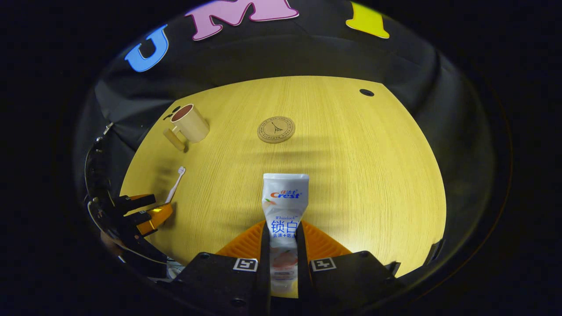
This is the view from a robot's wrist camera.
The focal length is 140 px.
- How far back from the lens is the cup at (188, 124)? (Unit: cm)
- I'd say 29.8 centimetres.
- How far does the round cork coaster at (275, 129) lie from the point of view of this shot? (Unit: cm)
- It's about 34.4 centimetres away.
- Between the surface at (383, 181) and the toothbrush at (171, 192), which is nearer the lens?
- It looks like the surface at (383, 181) is nearer.
- How far back from the lens is the surface at (347, 170)? (Unit: cm)
- Roughly 25.7 centimetres from the viewpoint.
- Say whether the surface at (389, 170) sits closer to the lens than the surface at (228, 137) does. Yes or no?
- Yes.
- From the camera, how far is the surface at (314, 123)? (Unit: cm)
- The camera is 33.8 centimetres from the surface at (314, 123).
- Say which is more distant from the camera: the surface at (276, 224) or the surface at (174, 178).
- It's the surface at (174, 178).
